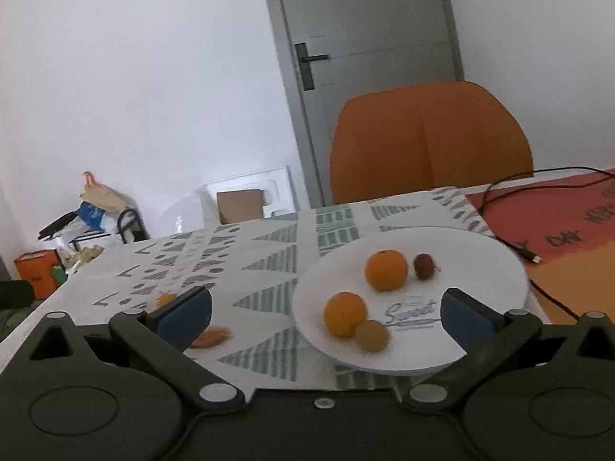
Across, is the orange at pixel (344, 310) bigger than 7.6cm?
No.
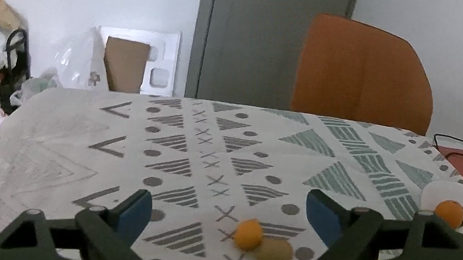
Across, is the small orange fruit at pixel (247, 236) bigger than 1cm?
Yes.
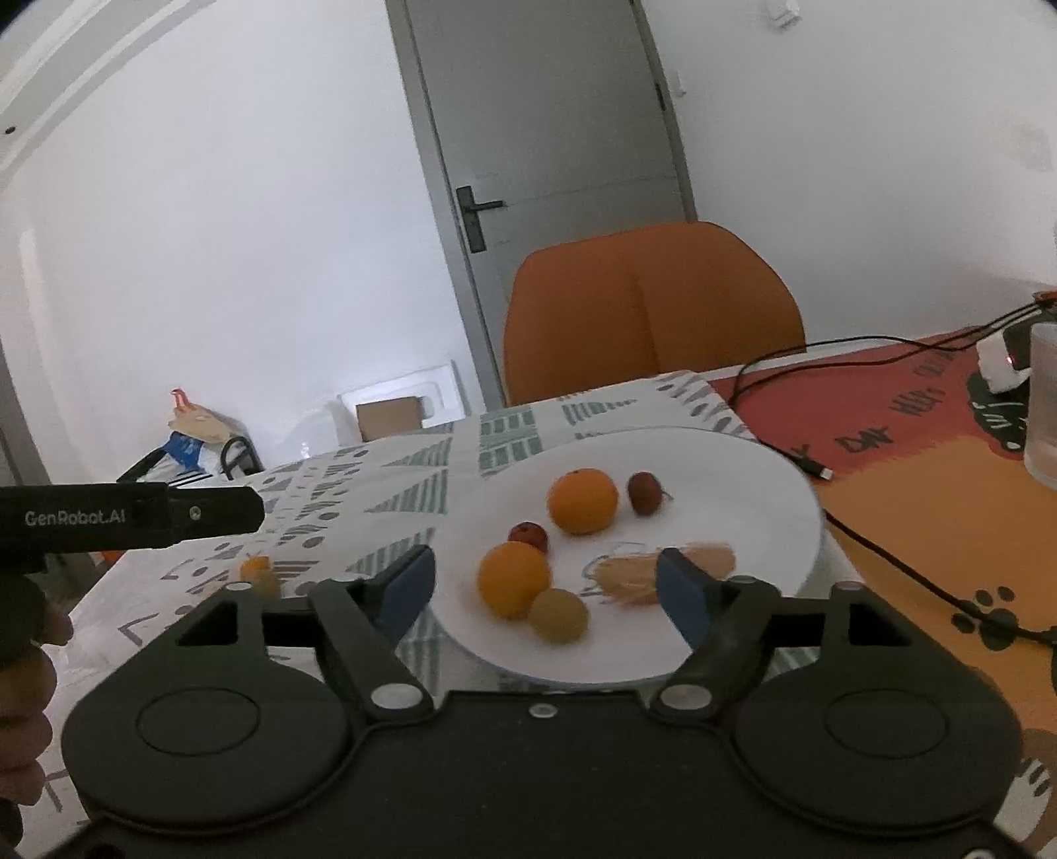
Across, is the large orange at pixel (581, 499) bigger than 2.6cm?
Yes.
